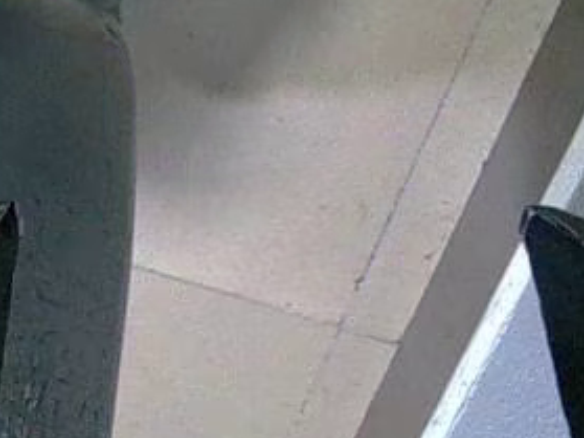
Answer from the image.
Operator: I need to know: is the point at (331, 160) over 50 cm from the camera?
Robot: Yes.
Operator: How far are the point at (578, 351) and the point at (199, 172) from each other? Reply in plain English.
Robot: My estimate is 60.0 cm.
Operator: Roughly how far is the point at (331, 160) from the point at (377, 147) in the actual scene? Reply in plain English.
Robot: Around 3.9 cm.
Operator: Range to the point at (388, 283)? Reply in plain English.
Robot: Looks like 76.1 cm.
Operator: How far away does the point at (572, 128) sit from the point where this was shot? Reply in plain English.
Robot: I'd say 63.6 cm.
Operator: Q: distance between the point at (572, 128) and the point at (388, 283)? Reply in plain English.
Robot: They're about 21.2 cm apart.
